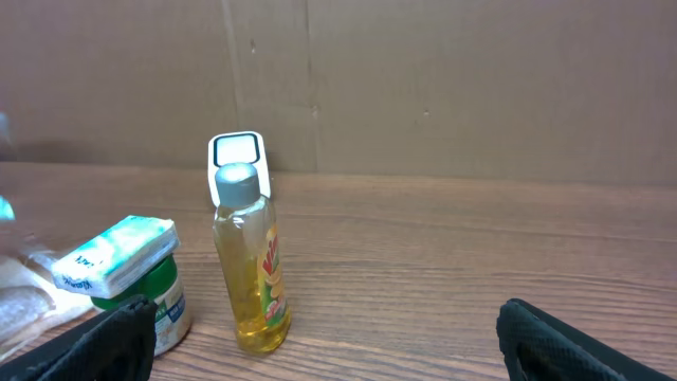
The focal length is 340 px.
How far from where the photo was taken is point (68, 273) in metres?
0.241

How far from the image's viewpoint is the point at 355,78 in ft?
1.872

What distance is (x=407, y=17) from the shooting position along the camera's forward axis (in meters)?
0.516

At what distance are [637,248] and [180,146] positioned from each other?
759mm

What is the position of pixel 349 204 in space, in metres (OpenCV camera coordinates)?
(0.022, 0.025, 0.537)

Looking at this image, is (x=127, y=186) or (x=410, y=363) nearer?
(x=410, y=363)

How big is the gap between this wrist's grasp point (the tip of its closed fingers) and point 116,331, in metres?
0.053

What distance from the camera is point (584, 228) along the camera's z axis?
448mm

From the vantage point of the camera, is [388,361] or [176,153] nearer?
[388,361]

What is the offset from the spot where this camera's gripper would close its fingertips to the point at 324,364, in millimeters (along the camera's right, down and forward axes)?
(-9, 112, 191)

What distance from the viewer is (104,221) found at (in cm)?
51.8

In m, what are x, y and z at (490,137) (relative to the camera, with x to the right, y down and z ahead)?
(0.256, -0.086, 0.565)

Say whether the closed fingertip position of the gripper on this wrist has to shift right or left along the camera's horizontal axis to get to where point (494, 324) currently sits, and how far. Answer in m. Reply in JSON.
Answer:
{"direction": "right", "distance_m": 0.147}

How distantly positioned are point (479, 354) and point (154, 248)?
0.283m

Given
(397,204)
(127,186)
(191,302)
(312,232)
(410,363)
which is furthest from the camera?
(127,186)

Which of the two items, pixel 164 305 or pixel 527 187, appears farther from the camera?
pixel 527 187

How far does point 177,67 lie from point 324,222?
0.412m

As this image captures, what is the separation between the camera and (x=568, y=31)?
482 mm

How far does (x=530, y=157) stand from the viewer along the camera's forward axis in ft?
1.857

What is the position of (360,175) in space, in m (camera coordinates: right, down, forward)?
(0.046, -0.025, 0.639)

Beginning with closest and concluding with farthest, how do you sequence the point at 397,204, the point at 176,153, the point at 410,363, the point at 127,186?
1. the point at 410,363
2. the point at 397,204
3. the point at 127,186
4. the point at 176,153

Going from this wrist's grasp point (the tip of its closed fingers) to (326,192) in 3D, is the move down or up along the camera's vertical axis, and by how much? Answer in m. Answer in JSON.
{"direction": "up", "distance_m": 0.029}

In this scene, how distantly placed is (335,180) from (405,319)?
33.1 cm

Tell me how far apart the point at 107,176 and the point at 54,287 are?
14.28 inches

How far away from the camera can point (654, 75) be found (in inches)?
19.01

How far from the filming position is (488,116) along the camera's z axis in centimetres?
55.3

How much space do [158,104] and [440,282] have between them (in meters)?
0.615
